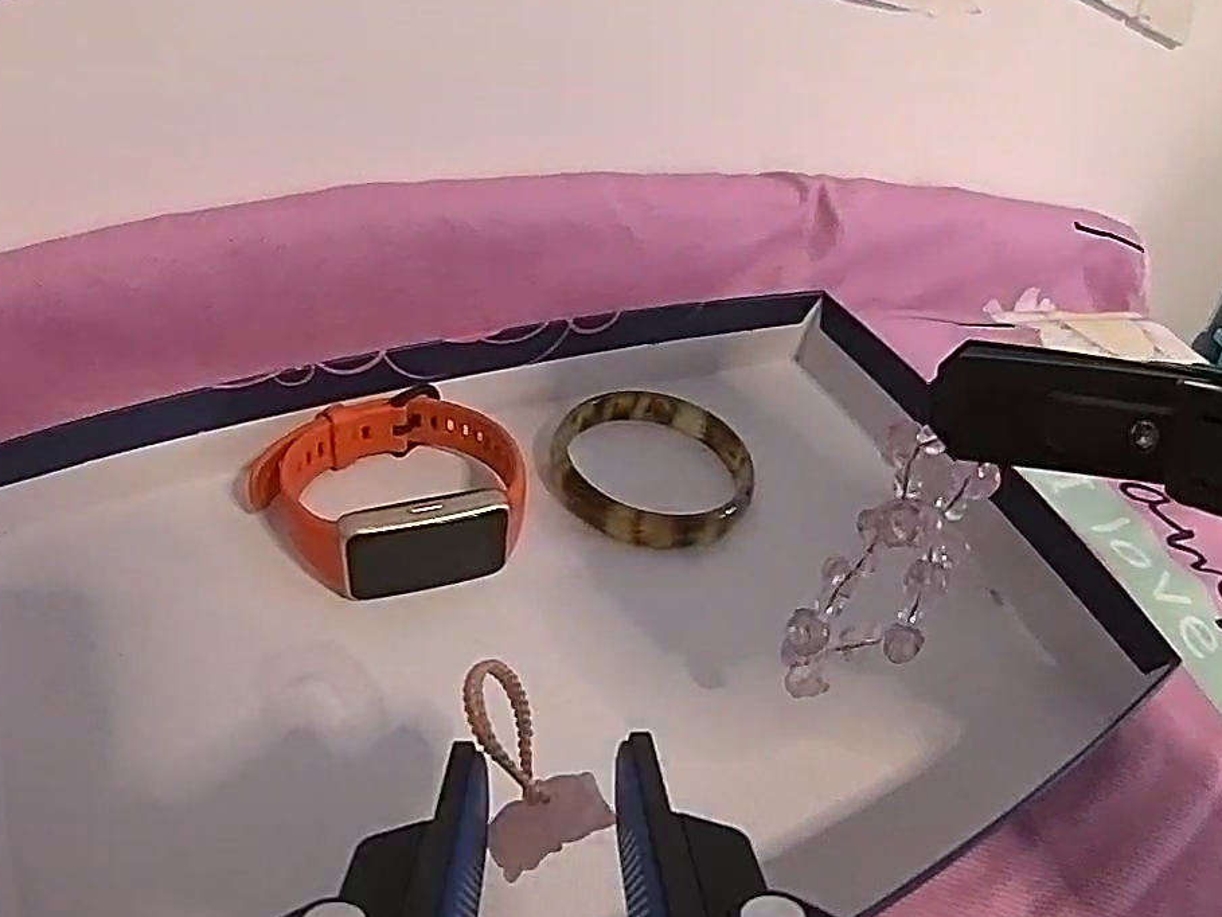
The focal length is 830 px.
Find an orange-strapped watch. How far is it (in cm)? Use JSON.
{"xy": [430, 542], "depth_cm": 19.9}
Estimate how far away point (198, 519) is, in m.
0.21
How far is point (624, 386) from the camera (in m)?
0.27
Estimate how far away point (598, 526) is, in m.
0.23
